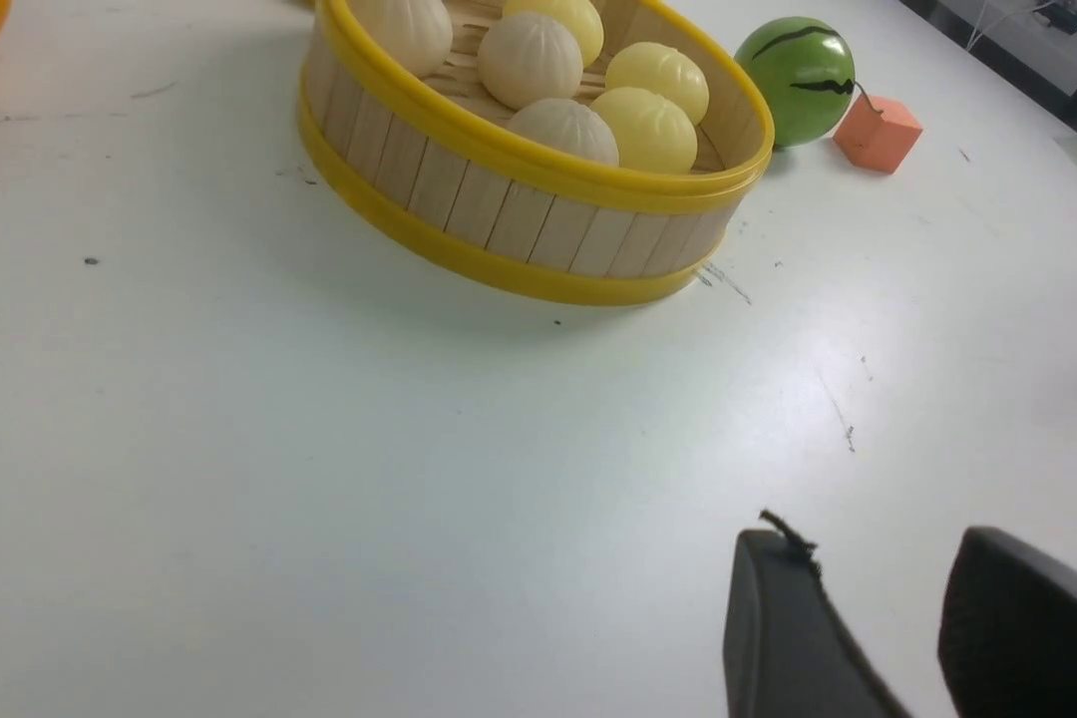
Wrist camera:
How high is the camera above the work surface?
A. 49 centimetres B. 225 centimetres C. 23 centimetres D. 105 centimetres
C.

